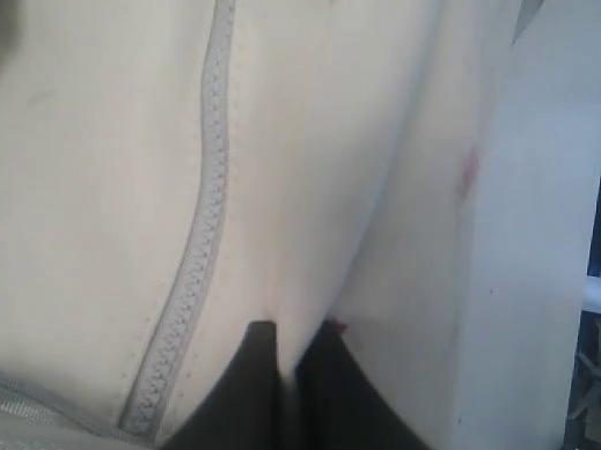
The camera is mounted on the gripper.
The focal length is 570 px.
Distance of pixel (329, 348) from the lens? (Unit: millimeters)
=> 102
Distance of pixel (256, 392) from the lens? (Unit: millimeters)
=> 87
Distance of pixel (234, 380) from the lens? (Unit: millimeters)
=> 90
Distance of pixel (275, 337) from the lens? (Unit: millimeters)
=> 106
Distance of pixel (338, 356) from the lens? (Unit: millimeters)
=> 99
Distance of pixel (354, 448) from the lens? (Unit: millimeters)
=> 74
